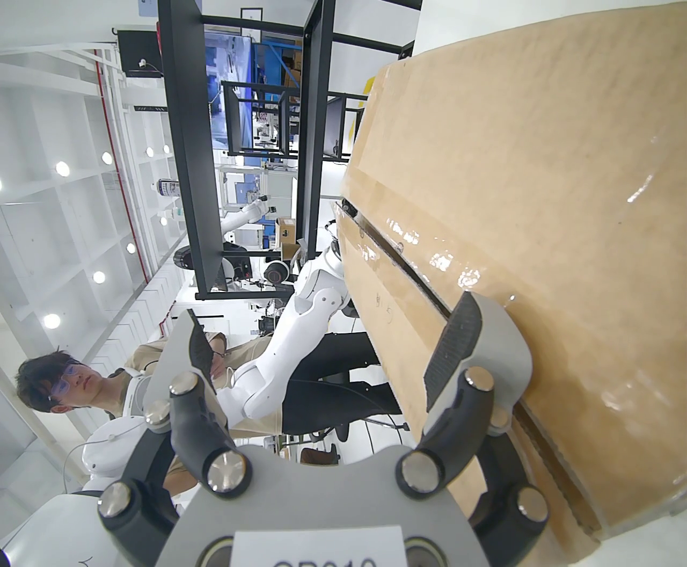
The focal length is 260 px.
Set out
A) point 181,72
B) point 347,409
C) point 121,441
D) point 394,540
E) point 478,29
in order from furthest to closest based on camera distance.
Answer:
1. point 347,409
2. point 181,72
3. point 121,441
4. point 478,29
5. point 394,540

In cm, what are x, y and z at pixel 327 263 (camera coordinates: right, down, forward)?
(-1.5, -2.9, 46.6)

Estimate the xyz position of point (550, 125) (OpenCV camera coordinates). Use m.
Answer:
(0.080, -0.058, 0.090)

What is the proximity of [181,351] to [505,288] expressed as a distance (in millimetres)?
113

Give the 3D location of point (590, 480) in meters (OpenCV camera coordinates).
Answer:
(0.068, 0.053, 0.062)

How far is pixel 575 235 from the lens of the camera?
0.215 feet

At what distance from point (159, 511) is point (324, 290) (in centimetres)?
42.6

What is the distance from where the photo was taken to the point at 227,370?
87.9cm

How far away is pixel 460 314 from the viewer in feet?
0.29

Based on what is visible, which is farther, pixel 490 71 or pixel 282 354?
pixel 282 354

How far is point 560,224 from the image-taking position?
0.07m

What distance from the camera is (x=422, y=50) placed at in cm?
42.7

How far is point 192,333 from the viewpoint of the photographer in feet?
0.31

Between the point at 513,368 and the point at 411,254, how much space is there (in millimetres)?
89

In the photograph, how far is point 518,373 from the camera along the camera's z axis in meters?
0.07

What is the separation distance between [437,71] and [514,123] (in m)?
0.08

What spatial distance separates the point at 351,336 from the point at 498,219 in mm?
932

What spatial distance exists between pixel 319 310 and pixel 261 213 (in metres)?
1.24

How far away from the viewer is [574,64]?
3.09 inches

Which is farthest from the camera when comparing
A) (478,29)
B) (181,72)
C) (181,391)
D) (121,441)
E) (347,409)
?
(347,409)

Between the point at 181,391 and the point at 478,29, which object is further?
the point at 478,29

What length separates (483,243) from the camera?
0.10 metres

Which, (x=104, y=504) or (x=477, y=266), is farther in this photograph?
(x=477, y=266)
